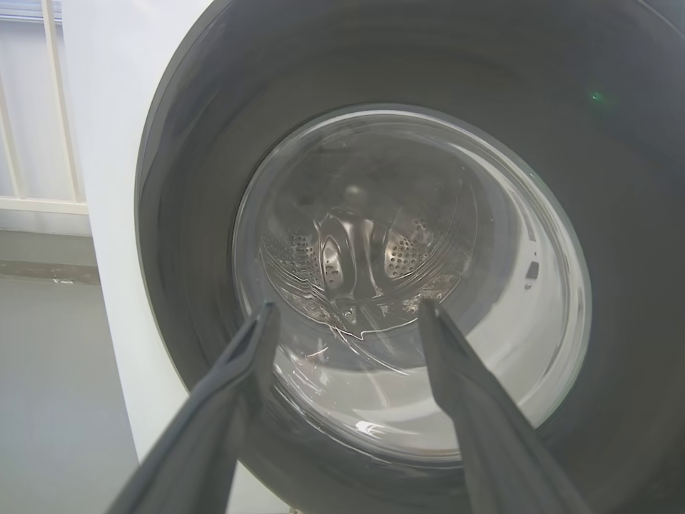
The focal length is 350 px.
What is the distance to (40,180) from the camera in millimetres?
1095

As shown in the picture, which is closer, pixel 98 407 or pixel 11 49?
pixel 98 407

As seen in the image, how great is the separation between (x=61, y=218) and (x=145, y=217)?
1.17 metres

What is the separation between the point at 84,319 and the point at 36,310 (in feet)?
0.50

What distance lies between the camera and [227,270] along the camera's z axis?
370 millimetres

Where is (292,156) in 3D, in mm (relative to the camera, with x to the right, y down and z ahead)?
(-49, -98, 346)

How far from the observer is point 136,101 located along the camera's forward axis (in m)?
0.30

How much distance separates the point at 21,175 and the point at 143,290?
109.8 cm

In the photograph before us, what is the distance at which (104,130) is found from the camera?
0.31 meters

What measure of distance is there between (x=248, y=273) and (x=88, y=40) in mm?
248

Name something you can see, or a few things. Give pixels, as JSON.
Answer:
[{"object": "steel drum", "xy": [359, 250]}]

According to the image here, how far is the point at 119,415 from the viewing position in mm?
706

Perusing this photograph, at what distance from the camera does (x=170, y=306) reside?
1.177ft

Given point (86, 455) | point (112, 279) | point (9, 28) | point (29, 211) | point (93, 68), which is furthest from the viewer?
point (29, 211)

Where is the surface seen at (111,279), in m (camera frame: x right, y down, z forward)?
(-0.239, 0.023, 0.371)

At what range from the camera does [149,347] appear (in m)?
0.40

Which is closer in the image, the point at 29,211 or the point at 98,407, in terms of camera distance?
the point at 98,407

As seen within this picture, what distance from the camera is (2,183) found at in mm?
1086
